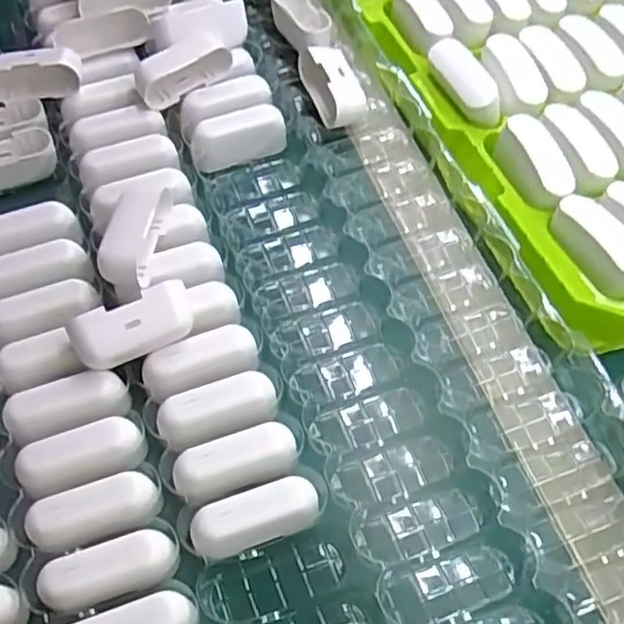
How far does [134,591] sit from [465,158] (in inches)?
12.78

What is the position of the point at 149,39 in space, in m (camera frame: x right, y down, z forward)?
(-0.113, -0.186, 0.486)

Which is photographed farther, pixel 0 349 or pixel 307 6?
pixel 307 6

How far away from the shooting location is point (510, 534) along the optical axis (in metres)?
0.33

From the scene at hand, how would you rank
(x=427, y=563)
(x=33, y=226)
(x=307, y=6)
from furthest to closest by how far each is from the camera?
(x=307, y=6) > (x=33, y=226) > (x=427, y=563)

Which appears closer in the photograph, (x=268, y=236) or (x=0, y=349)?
(x=0, y=349)

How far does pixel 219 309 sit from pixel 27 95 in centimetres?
21.6

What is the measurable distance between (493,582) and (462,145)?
27.2cm

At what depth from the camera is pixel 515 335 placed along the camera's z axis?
39.5 cm

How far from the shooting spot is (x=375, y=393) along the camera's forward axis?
0.38 metres

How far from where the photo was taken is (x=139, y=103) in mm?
459

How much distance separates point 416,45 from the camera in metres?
0.51

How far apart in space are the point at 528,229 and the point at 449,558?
7.97 inches

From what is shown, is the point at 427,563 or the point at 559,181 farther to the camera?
the point at 559,181

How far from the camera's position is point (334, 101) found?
18.45 inches

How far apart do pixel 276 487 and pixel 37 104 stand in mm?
308

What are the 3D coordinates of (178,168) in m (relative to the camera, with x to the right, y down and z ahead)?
(-0.085, -0.089, 0.435)

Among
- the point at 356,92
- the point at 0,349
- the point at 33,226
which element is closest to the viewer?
the point at 0,349

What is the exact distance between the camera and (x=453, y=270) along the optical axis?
1.381 ft

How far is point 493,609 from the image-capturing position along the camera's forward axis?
1.011 ft

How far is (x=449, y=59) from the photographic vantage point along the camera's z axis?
475mm

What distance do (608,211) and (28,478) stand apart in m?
0.36

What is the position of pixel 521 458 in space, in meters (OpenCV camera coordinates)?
(0.109, 0.077, 0.353)
